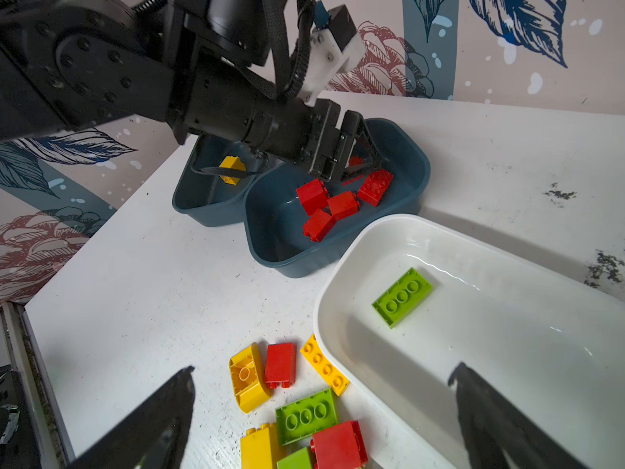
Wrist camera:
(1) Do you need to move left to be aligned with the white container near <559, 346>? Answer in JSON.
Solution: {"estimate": false}
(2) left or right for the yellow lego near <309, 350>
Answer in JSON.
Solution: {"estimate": "left"}
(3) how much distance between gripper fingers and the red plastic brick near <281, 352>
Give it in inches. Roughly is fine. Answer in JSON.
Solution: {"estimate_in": 9}
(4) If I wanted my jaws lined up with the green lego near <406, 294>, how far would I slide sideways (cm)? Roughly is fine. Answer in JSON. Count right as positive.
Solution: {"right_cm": 9}
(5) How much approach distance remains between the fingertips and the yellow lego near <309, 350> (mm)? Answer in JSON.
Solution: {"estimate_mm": 148}
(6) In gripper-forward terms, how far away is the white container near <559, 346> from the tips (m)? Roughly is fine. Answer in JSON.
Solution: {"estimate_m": 0.10}
